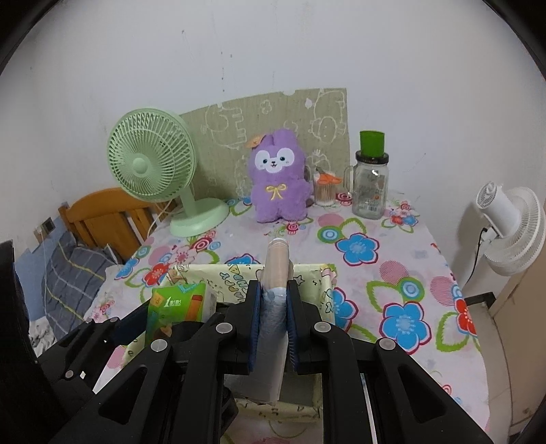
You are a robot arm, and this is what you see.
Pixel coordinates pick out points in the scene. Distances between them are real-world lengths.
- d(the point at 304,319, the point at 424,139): 59.1 cm
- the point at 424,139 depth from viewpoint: 41.3 cm
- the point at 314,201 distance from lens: 51.5 cm
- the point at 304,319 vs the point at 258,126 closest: the point at 304,319
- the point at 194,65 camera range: 39.2 cm
